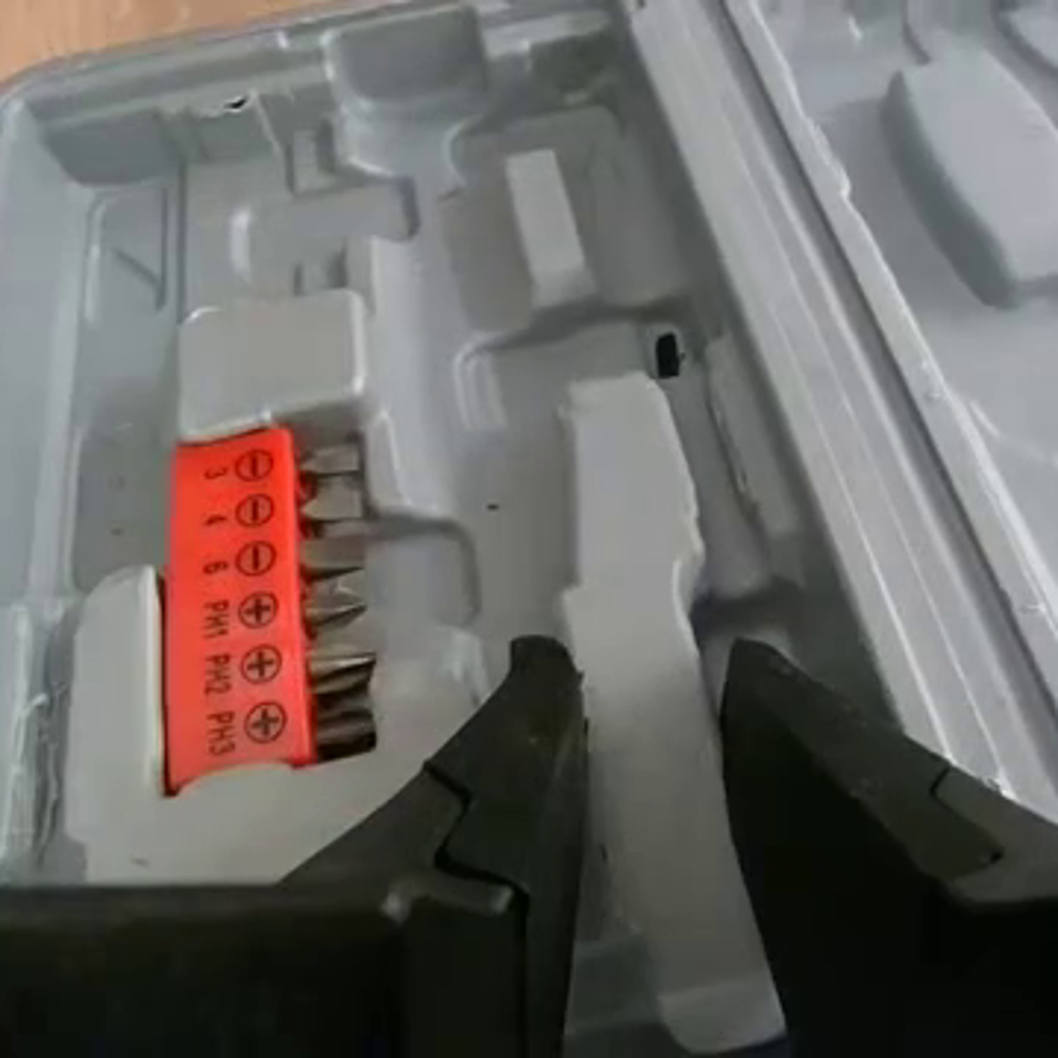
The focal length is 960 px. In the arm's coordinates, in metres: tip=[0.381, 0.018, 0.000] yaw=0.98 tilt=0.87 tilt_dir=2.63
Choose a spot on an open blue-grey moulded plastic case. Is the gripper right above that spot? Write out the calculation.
Open blue-grey moulded plastic case: pixel (486, 324)
Where the gripper would land: (668, 693)
Error right in the picture ≈ -0.025 m
Error up in the picture ≈ 0.060 m
Picture right, in the arm's axes = (cos(yaw), sin(yaw)) = (cos(0.98), sin(0.98)) = (0.557, 0.830)
Picture up, in the arm's axes = (-sin(yaw), cos(yaw)) = (-0.830, 0.557)
Move = error right × picture right + error up × picture up = -0.025 × (0.557, 0.830) + 0.060 × (-0.830, 0.557) = (-0.064, 0.013) m
Goal = tip + move = (0.381, 0.018) + (-0.064, 0.013) = (0.317, 0.031) m
Distance to move = √((-0.064)² + 0.013²) = 0.065 m
Lined up (within 0.02 m)? 0.065 ≥ 0.02, so no
